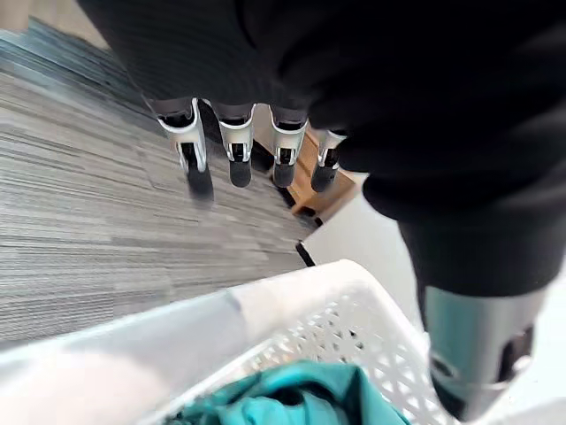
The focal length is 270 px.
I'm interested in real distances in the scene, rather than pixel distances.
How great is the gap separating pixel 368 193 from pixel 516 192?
25mm

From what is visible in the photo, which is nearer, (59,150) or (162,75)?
(162,75)

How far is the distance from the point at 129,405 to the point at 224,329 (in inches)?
1.44

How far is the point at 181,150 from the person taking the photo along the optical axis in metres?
0.134

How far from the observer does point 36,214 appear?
0.613 metres

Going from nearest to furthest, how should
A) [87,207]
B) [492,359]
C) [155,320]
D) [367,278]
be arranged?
1. [492,359]
2. [155,320]
3. [367,278]
4. [87,207]

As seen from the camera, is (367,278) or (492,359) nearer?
(492,359)

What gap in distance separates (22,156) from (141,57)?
0.907 m

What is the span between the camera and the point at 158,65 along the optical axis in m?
0.069

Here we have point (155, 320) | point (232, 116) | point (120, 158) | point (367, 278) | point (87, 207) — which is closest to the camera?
point (155, 320)

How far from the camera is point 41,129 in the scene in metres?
0.774

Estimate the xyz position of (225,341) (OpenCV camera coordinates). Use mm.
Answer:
(-25, 47, 105)

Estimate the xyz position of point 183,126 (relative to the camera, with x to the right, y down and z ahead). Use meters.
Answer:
(-0.048, -0.043, 0.122)

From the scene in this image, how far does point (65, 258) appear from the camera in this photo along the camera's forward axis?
1.951 feet

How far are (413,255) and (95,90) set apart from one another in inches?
54.10

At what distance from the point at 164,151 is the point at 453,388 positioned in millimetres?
1217

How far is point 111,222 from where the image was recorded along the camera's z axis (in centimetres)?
73.3

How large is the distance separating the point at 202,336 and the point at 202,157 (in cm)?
8.8

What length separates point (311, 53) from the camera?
47mm

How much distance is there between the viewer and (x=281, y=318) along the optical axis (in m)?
0.136

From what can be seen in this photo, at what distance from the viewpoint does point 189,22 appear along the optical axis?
5.2 cm

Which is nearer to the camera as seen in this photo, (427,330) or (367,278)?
(427,330)

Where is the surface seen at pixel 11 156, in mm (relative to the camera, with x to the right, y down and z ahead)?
(-696, -162, 662)
